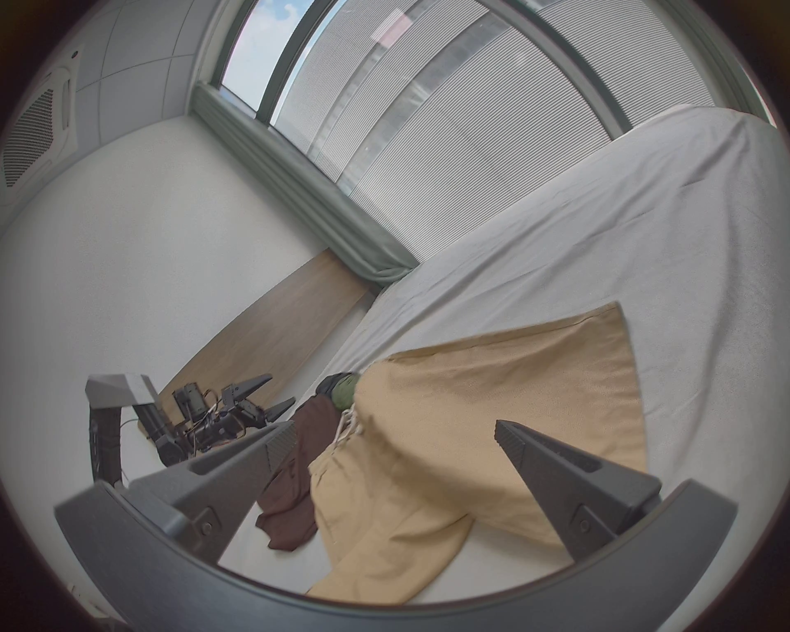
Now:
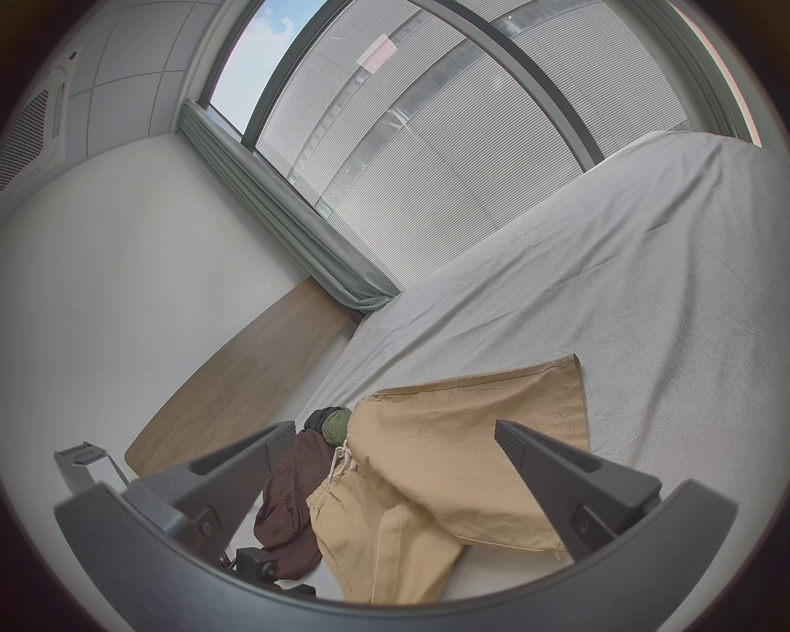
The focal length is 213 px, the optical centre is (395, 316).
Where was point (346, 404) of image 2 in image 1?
[359, 370]
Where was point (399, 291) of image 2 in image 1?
[418, 263]
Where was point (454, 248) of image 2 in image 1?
[477, 218]
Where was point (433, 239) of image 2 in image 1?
[455, 208]
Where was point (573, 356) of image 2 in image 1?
[615, 303]
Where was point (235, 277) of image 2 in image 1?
[252, 248]
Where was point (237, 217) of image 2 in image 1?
[255, 191]
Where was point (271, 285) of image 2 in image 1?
[290, 256]
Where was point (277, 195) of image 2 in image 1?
[294, 166]
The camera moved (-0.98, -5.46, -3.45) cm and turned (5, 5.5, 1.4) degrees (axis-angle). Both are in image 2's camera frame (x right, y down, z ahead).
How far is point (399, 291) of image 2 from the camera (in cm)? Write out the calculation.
In image 1: (418, 263)
Lens distortion: small
With the camera's turn undone = (418, 263) rotated by (-5, -5.5, -1.4) degrees = (396, 282)
Shift in y = 282 - 291 = -9 px, too small to triangulate
Estimated depth ≈ 140.3 cm
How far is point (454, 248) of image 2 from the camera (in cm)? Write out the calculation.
In image 1: (477, 218)
Lens distortion: too large to triangulate
Estimated depth ≈ 116.2 cm
